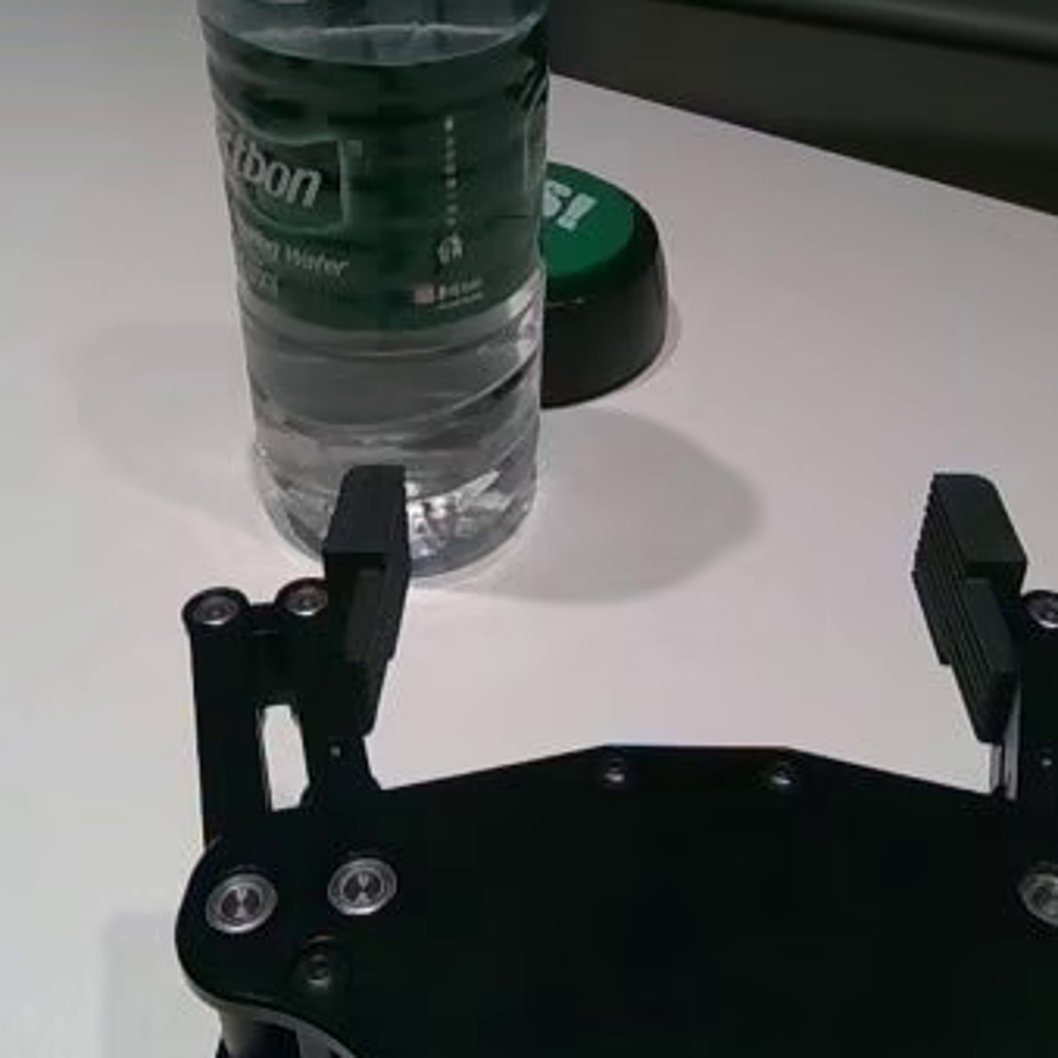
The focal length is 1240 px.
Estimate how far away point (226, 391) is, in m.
0.338
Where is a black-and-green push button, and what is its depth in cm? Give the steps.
Position in the image: (600, 244)
Edge pixels: (602, 178), (606, 390)
Apparent size = √((606 - 602)² + (390 - 178)²) = 212 px
Real size ≈ 6.2 cm
Distance = focal length · real size / apparent size = 1240 · 6.2 / 212 = 36.3 cm
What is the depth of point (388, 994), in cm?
9.5
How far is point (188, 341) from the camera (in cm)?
35.6
